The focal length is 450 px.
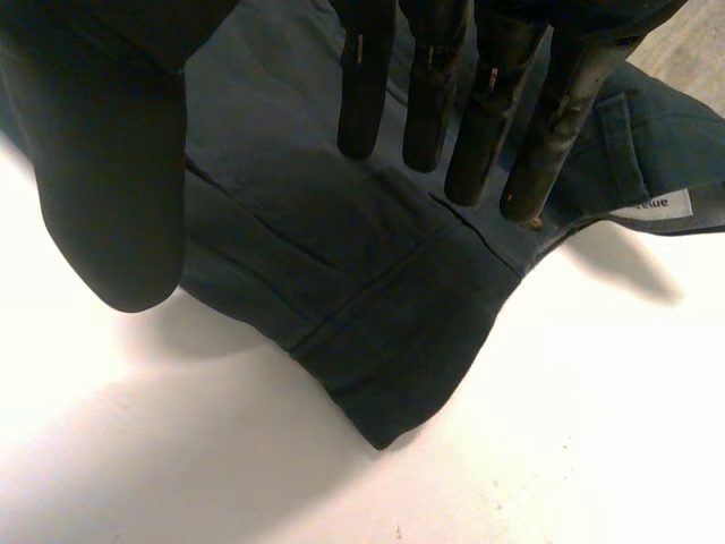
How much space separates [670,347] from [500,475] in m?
0.166

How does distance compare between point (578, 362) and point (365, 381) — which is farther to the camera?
point (578, 362)

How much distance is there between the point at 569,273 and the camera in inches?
9.67

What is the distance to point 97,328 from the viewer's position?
0.133m

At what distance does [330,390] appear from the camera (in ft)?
0.471

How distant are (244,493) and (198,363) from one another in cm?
4.0

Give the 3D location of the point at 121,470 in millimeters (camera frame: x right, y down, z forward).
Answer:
(-62, 53, 115)

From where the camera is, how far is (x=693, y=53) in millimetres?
559

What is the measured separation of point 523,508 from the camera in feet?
0.476

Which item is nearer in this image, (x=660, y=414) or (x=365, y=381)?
(x=365, y=381)

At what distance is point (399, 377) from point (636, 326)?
171 millimetres

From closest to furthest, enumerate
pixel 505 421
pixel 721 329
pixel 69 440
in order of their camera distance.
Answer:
pixel 69 440 → pixel 505 421 → pixel 721 329

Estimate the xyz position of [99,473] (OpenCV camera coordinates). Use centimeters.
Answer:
(-6.6, 5.2, 11.3)

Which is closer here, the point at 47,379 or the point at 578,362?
the point at 47,379

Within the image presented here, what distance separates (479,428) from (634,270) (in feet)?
0.661

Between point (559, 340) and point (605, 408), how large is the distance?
0.112 ft

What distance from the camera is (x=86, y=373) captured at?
125 mm

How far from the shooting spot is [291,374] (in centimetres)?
14.4

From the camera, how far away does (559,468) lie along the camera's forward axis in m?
0.159

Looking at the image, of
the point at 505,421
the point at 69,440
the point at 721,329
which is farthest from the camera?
the point at 721,329

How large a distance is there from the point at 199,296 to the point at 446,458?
97 millimetres

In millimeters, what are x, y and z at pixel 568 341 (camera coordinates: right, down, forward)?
(99, 35, 210)

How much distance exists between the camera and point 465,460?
14.8 cm
